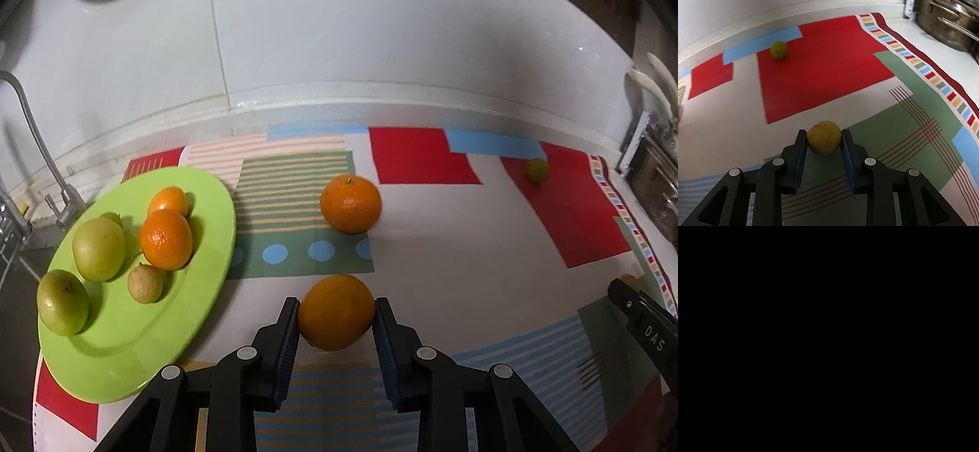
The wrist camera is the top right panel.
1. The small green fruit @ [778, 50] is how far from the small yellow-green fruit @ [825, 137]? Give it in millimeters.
roughly 164 mm
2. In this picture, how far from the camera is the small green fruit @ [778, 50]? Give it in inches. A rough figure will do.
roughly 8 in
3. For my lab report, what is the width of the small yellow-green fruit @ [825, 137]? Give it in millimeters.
roughly 25 mm
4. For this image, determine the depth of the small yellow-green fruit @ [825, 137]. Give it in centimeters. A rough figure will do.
roughly 10 cm
